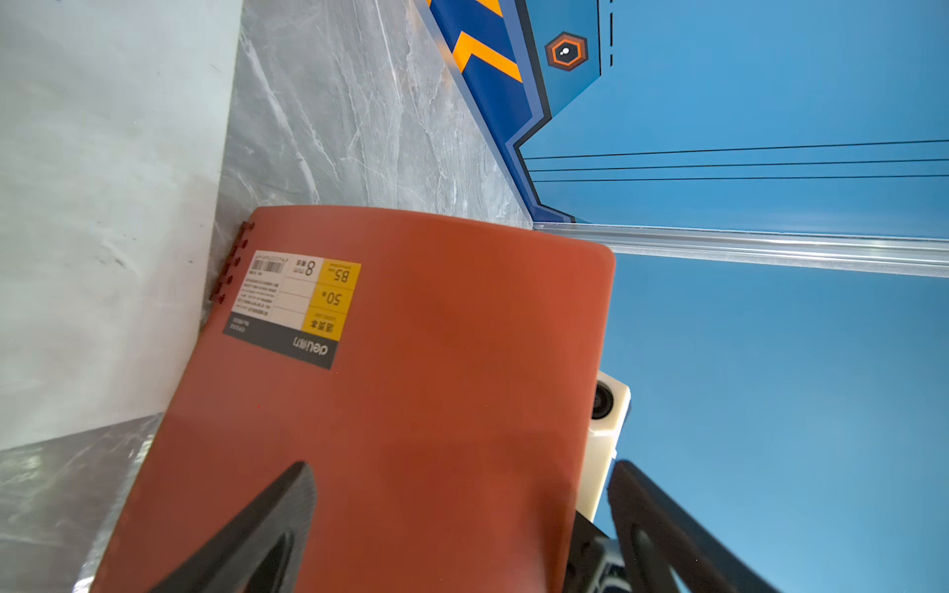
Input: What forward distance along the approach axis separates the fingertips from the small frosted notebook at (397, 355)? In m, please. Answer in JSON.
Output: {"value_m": 0.043}
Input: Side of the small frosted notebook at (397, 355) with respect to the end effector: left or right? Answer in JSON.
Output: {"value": "left"}
